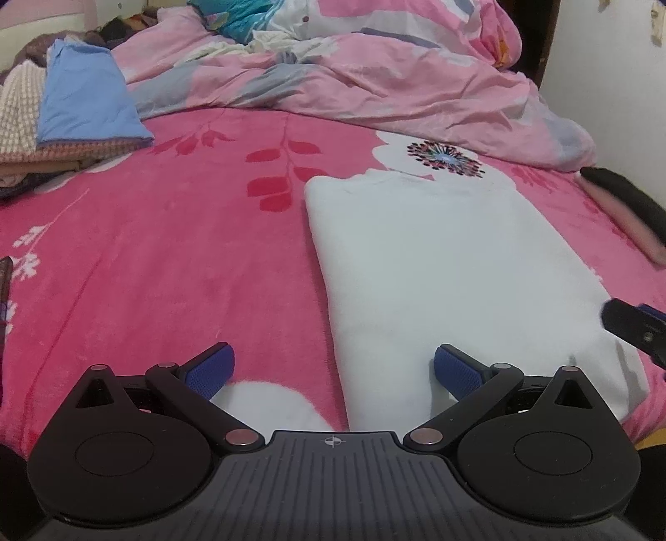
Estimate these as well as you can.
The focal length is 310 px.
Operator: Taking depth into account, what's the distance between the white garment located at column 448, row 267 and the pink blanket located at column 167, row 258? Use cm.
Robot: 20.8
Operator: The spot at column 270, row 75 and the white garment located at column 448, row 267: which of them is farther from the lens?
Robot: spot at column 270, row 75
Operator: How far does the camera sit from the pink blanket located at column 167, row 258? Use cm.
Robot: 22.0
Operator: The spot at column 515, row 55 is how far from the camera? Use cm.
Robot: 73.0
Operator: How far back from the lens is the spot at column 69, row 200? Use cm.
Robot: 26.5
Operator: How much farther away does the spot at column 253, row 224 sit than the spot at column 422, row 483? Use cm.
Robot: 21.9
